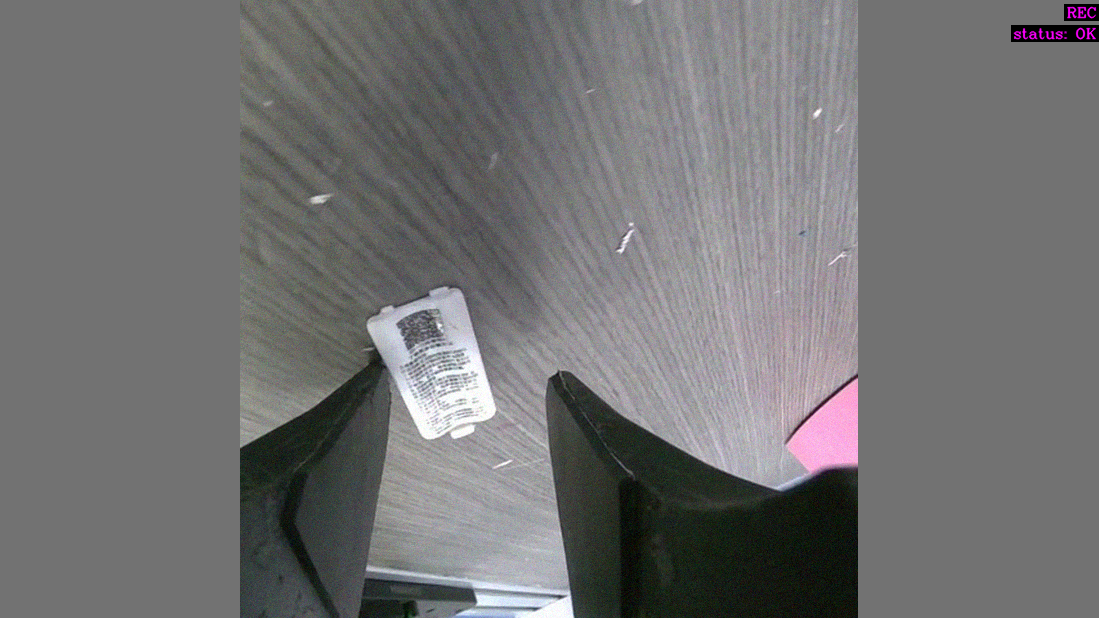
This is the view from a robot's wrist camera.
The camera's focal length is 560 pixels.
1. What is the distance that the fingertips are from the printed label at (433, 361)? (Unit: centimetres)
0.9 cm
